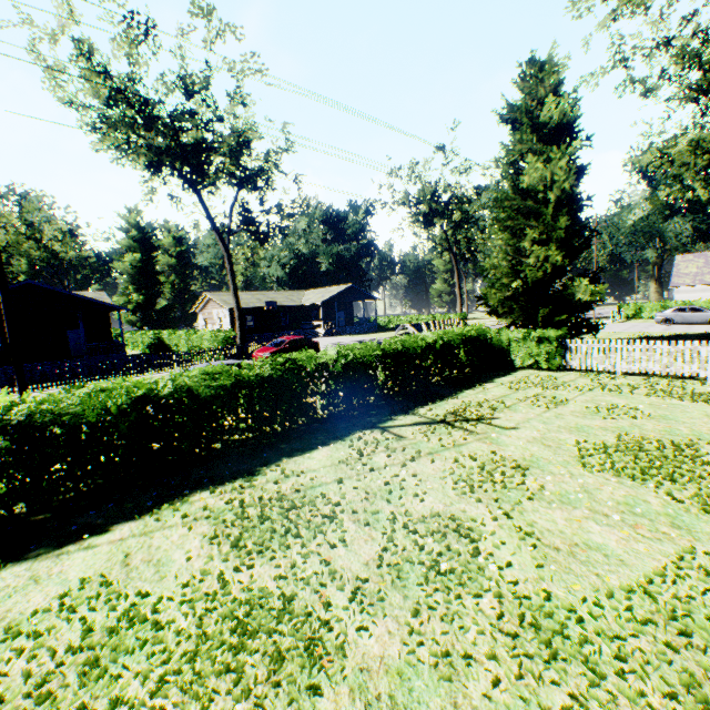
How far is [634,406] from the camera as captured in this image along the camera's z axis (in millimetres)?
9781

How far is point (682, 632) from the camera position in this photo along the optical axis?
3.27 meters

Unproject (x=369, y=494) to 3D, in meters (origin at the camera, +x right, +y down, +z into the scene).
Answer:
(0.26, 2.43, 6.19)

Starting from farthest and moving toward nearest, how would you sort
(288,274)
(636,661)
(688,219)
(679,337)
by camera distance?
(688,219) > (288,274) > (679,337) > (636,661)

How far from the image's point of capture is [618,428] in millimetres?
8375

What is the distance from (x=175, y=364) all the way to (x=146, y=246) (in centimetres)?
5403

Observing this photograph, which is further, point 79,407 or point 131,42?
point 131,42

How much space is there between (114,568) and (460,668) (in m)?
4.43

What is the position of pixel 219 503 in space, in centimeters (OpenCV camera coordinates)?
(-239, 260, 624)

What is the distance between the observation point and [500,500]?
220 inches

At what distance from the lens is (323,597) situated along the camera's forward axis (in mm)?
4008

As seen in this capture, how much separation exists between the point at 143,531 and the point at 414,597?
4.26 m

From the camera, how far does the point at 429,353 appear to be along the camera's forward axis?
13.9 metres

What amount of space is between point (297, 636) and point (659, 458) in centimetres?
719

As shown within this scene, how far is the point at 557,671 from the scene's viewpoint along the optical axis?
3.04m

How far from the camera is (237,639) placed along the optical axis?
11.7ft

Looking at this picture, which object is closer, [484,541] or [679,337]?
[484,541]

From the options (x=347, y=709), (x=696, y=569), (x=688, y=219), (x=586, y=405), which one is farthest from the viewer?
(x=688, y=219)

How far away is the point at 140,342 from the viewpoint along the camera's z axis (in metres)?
41.9

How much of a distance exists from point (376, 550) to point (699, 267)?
64751 millimetres

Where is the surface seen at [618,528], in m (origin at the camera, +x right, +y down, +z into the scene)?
(3.59, 2.37, 4.84)

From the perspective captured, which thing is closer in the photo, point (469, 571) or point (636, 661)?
point (636, 661)

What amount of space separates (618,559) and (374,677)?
128 inches
